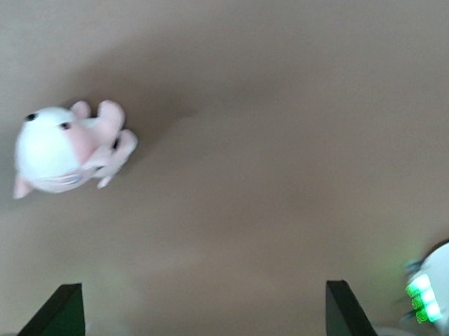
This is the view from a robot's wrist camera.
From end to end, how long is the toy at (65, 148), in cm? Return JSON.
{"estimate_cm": 18.1}

